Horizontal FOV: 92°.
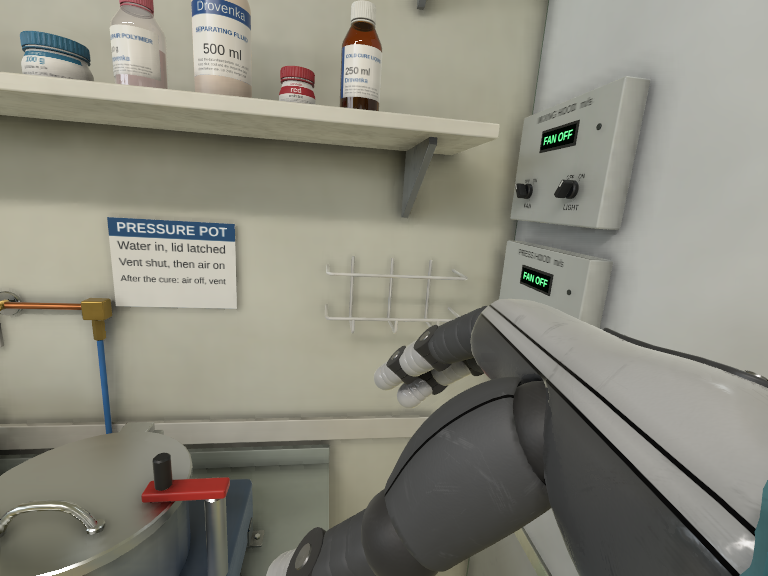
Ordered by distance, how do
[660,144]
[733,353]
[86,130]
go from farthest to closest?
[86,130]
[660,144]
[733,353]

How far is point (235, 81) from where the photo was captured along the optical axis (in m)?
0.482

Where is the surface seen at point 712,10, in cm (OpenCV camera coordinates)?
(33.2, -28.1, 37.6)

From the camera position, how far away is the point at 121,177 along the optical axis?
0.635 meters

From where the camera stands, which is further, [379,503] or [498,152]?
[498,152]

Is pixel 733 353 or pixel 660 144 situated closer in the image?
pixel 733 353

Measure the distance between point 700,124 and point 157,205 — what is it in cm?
77.5

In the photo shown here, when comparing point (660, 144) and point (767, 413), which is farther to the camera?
point (660, 144)

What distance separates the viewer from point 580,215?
0.509m

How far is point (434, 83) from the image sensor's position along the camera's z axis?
67.1cm

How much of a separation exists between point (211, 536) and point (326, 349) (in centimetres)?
37.2

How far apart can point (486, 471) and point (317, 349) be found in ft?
2.309

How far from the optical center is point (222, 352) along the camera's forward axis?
730mm

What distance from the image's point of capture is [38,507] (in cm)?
36.6

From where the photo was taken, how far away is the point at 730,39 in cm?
35.8

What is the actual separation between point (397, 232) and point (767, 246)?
0.511m

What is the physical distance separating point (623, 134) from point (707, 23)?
118mm

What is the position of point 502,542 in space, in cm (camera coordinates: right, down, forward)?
(24.6, 52.9, 77.2)

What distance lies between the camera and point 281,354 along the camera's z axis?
74.8 cm

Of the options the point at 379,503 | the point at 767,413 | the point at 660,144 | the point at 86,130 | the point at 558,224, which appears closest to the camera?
the point at 767,413

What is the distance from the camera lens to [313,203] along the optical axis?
69.0 centimetres

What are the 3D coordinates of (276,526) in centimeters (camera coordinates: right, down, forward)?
(-18.5, 41.1, 64.0)

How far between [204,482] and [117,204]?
0.496 m
